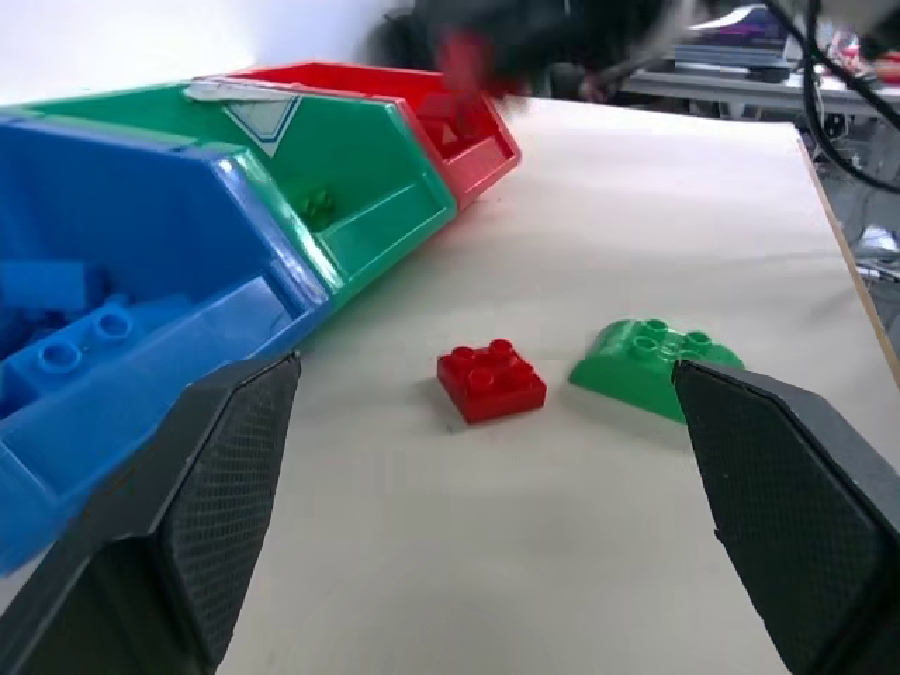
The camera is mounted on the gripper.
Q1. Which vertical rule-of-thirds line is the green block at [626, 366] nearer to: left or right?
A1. right

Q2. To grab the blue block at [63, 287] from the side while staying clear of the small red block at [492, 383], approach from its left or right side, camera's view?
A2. left

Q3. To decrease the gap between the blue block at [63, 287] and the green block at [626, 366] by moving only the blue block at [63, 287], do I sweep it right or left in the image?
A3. right

